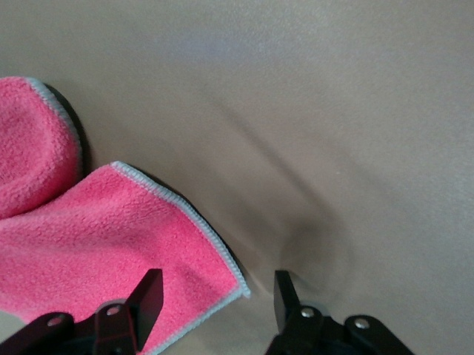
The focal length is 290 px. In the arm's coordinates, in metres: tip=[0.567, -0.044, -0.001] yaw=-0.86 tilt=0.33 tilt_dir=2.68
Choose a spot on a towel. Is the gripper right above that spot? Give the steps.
Towel: at (76, 253)
Going straight down, the gripper lands at: (220, 281)
Offset right in the picture ≈ -0.087 m
Offset up in the picture ≈ 0.012 m
Picture right, in the arm's axes = (cos(yaw), sin(yaw)) = (cos(-0.86), sin(-0.86)) = (0.652, -0.758)
Picture up, in the arm's axes = (-sin(yaw), cos(yaw)) = (0.758, 0.652)
Move = offset right · picture right + offset up · picture up = -0.087 · (0.652, -0.758) + 0.012 · (0.758, 0.652) = (-0.048, 0.074) m
New position = tip + move = (0.567, -0.044) + (-0.048, 0.074) = (0.519, 0.030) m
Length of the move = √((-0.048)² + 0.074²) = 0.088 m
Lined up (within 0.02 m)? 0.088 ≥ 0.02, so no
